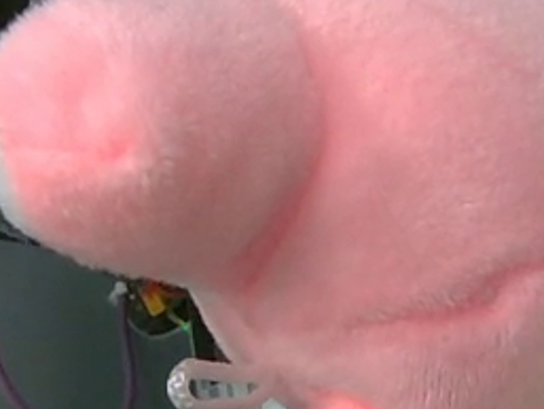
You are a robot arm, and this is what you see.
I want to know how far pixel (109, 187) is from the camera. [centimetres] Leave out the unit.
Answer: 8.4
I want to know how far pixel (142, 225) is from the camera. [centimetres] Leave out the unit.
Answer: 8.8
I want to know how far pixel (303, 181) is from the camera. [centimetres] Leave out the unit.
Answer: 9.8
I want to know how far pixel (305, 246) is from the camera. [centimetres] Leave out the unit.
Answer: 10.1
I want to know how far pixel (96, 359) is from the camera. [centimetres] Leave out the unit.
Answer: 61.4
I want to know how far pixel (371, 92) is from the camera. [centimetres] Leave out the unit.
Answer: 9.9
